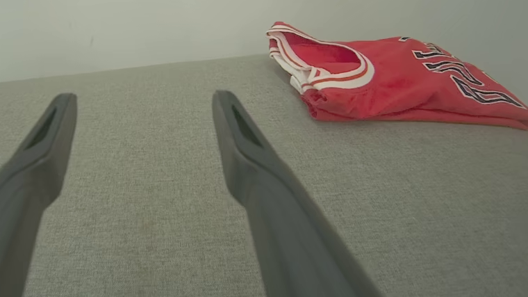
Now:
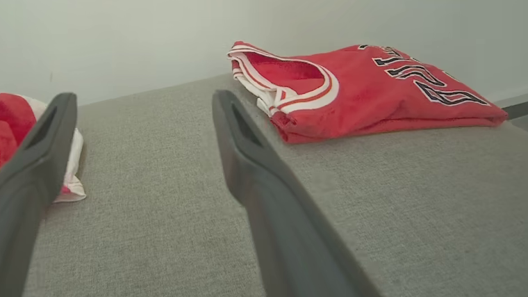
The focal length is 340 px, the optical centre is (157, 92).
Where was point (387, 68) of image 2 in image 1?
[425, 61]
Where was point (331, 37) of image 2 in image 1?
[373, 31]
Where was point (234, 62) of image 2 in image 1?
[272, 41]
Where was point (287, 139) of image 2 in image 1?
[315, 115]
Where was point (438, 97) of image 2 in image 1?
[473, 94]
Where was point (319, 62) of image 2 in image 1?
[357, 48]
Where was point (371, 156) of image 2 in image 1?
[396, 140]
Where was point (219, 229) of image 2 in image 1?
hidden
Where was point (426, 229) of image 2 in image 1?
[439, 207]
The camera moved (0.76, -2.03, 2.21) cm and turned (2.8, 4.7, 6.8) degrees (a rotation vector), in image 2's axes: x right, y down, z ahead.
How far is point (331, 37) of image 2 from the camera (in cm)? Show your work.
In image 1: (373, 31)
Lens distortion: small
With the camera's turn undone = (373, 31) rotated by (-2.8, -4.7, -6.8) degrees = (327, 28)
Shift in y = 28 - 37 = -9 px, too small to triangulate
Depth ≈ 62.8 cm
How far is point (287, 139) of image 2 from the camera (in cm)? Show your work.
In image 1: (315, 115)
Lens distortion: small
With the camera's turn undone = (315, 115) rotated by (-2.8, -4.7, -6.8) degrees = (285, 114)
Shift in y = 114 - 139 = -25 px
Pixels from centre = 114 - 92 = 22 px
Depth = (focal length * move down - pixels from centre * move ahead) / shift = (340 * (-2.03) - 22 * 2.21) / (-25) = (-690.2 - 48.62) / (-25) = -738.82 / (-25) = 29.6 cm
